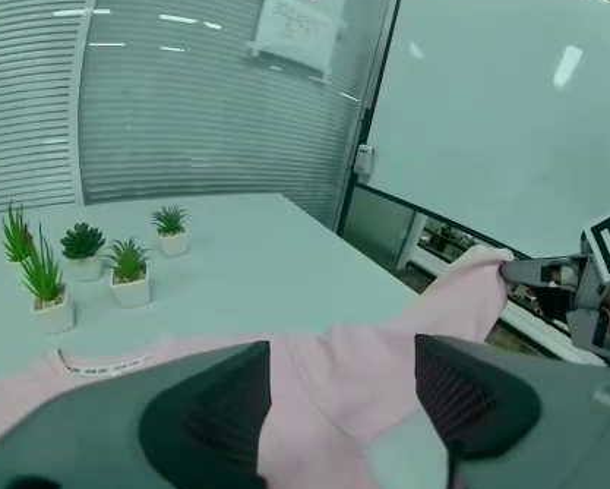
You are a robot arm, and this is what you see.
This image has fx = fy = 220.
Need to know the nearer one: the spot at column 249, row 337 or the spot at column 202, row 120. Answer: the spot at column 249, row 337
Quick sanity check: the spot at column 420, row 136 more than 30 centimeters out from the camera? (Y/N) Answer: Y
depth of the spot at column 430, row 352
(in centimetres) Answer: roughly 7.3 centimeters
